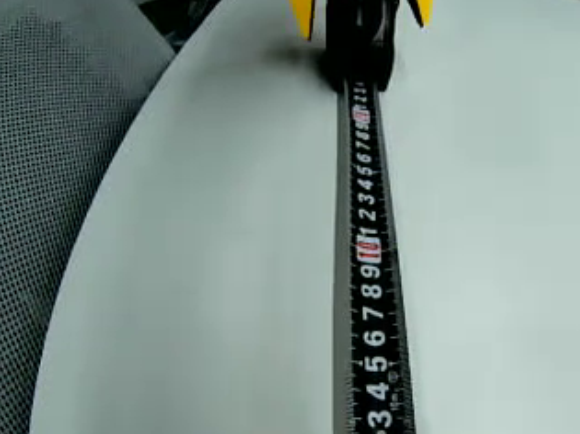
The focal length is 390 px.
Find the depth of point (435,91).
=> Maybe 24.8 cm.
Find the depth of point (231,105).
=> Maybe 26.6 cm.
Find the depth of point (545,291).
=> Maybe 14.4 cm.
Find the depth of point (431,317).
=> Maybe 14.7 cm.
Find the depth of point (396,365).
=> Maybe 13.0 cm.
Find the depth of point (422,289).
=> Maybe 15.5 cm.
